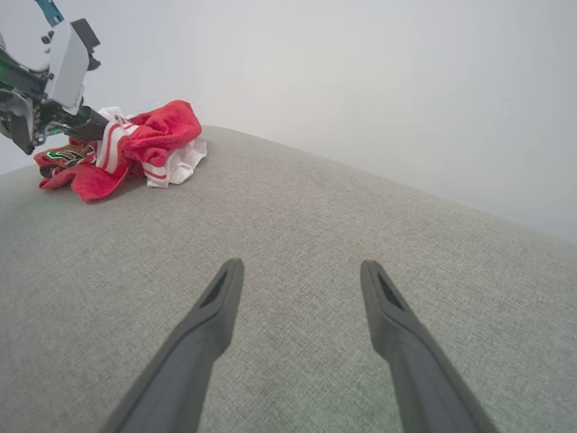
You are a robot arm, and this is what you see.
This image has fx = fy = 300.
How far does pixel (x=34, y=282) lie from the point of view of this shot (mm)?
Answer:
216 millimetres.
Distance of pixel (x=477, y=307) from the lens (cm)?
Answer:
17.9 centimetres from the camera.
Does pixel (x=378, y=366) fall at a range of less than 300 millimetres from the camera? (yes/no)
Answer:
Yes.
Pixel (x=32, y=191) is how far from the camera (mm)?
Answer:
Looks like 341 millimetres.
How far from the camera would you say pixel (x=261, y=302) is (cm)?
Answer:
It's about 18.6 centimetres away.
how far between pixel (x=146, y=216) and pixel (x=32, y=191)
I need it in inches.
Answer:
It comes to 7.1 inches.
